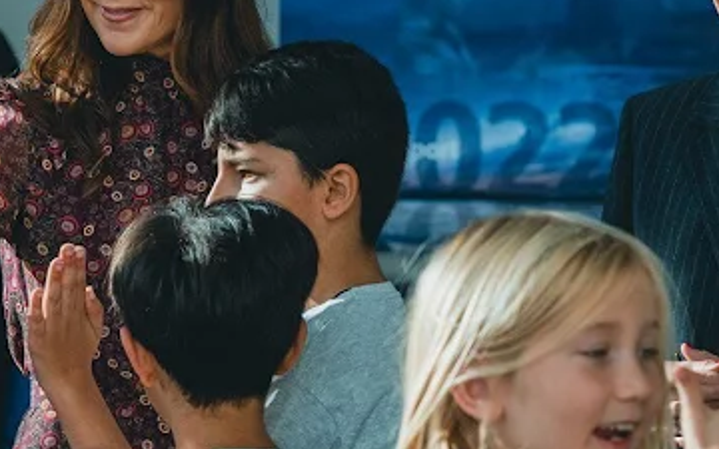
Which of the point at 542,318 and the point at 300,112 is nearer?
the point at 542,318

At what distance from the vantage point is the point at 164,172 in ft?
17.1

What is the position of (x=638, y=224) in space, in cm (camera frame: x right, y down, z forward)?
(43, 0, 530)

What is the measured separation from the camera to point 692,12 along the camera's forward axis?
9.41m

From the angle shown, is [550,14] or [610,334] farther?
[550,14]

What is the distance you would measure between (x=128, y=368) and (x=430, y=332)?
49.9 inches

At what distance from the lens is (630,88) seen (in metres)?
9.45

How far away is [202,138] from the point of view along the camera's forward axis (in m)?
5.24

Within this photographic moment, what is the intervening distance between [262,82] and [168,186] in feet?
0.92

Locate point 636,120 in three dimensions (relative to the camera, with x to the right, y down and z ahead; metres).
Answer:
(0.43, -0.16, 5.38)

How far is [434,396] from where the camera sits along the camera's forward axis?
3830 millimetres

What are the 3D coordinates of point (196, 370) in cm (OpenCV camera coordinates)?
(-21, 18, 437)

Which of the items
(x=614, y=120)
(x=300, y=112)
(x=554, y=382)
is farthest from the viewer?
(x=614, y=120)

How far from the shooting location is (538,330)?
3.77 m

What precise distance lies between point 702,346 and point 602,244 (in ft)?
4.26

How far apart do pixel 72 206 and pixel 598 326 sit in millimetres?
1508

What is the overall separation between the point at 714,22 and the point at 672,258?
427 cm

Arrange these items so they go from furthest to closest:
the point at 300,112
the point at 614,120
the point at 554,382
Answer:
the point at 614,120 > the point at 300,112 > the point at 554,382

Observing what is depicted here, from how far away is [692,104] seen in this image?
17.4 feet

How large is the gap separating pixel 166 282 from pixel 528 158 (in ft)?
16.6

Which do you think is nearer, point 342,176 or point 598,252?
point 598,252

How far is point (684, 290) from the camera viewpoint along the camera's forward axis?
17.0ft

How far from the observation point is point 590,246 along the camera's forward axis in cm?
383
